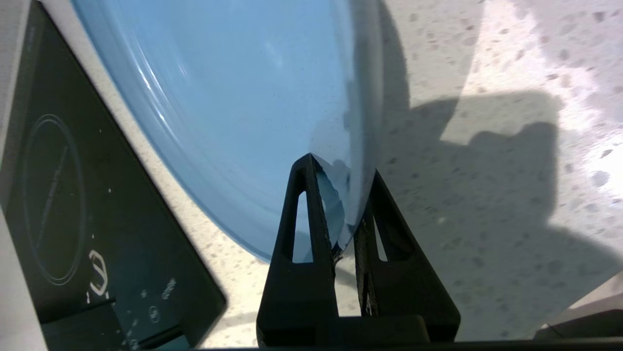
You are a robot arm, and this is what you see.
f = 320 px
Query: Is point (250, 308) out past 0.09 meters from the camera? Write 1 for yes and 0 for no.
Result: 1
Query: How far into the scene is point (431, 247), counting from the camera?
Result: 0.138 meters.
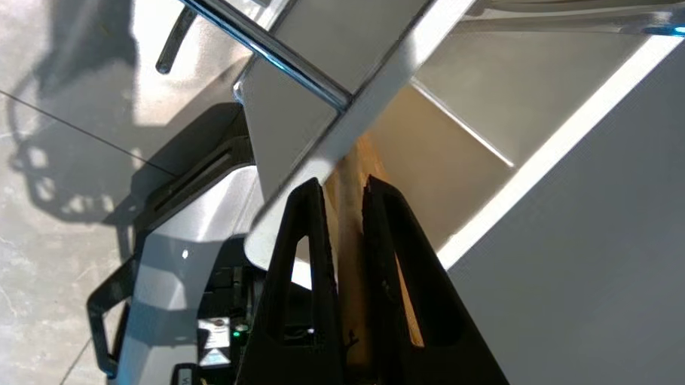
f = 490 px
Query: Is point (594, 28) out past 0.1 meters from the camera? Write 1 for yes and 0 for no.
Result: 1
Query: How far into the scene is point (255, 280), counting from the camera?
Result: 0.700 meters.
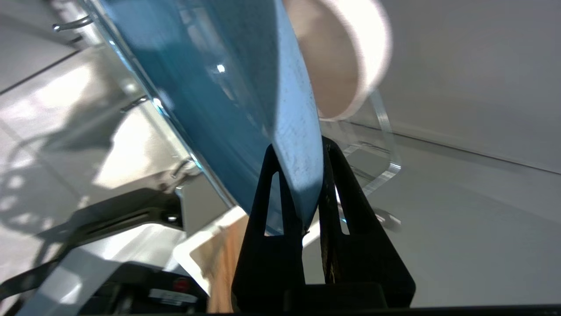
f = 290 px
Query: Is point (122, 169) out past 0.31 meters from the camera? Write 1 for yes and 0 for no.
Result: 1
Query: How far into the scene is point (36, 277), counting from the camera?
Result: 0.548 meters.
